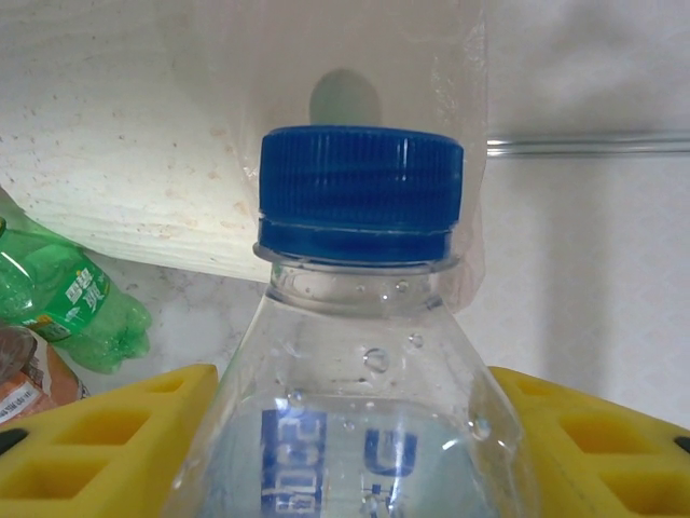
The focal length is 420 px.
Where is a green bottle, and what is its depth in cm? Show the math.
Location: (56, 294)
Edge pixels: (43, 337), (89, 259)
Size in pixels = √((89 − 43)² + (337 − 259)²) = 91 px
True size ≈ 5.7 cm
Distance from the camera = focal length × true size / size in pixels = 420 × 5.7 / 91 = 26.3 cm
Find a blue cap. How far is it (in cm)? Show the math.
Location: (350, 194)
Edge pixels: (357, 262), (363, 127)
Size in pixels = √((363 − 357)² + (262 − 127)²) = 135 px
True size ≈ 2.5 cm
Distance from the camera = focal length × true size / size in pixels = 420 × 2.5 / 135 = 7.8 cm
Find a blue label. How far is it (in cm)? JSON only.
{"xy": [293, 432], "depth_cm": 6.8}
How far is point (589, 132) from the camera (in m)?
0.769
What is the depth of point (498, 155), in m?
0.838
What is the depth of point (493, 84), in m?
0.687
